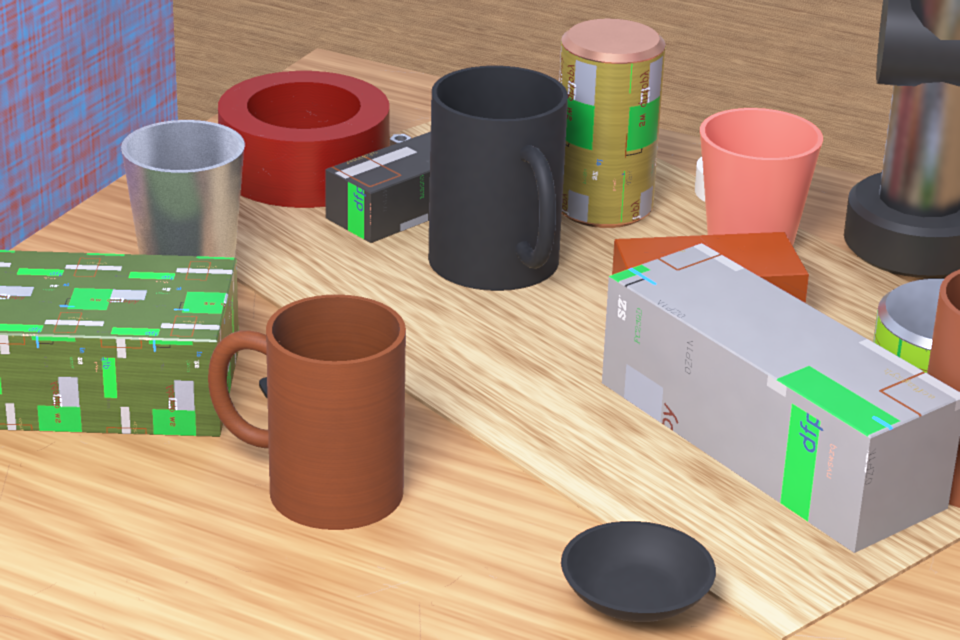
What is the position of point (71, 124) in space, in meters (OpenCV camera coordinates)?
(-0.308, -0.147, 1.664)

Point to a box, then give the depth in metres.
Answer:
(782, 395), 1.139 metres

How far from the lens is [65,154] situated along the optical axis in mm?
1666

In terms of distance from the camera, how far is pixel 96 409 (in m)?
1.203

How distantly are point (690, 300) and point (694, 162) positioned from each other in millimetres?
339

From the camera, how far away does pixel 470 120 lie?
1305 millimetres

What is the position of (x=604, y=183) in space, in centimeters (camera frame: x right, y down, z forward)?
(8.0, -8.7, 141.5)

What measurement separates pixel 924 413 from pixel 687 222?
36.0cm

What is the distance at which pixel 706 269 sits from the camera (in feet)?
4.068

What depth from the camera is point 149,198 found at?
1268 mm

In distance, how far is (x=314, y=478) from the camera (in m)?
1.124

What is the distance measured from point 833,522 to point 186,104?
2535 millimetres

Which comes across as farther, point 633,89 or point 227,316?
point 633,89

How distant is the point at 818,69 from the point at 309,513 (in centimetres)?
273.7

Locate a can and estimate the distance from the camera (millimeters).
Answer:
(611,120), 1393 millimeters

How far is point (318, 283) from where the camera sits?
1.360m

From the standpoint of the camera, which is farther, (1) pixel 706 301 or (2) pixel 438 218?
(2) pixel 438 218

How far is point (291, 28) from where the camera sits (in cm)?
383.0

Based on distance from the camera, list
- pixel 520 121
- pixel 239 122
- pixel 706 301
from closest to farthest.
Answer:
pixel 706 301 → pixel 520 121 → pixel 239 122
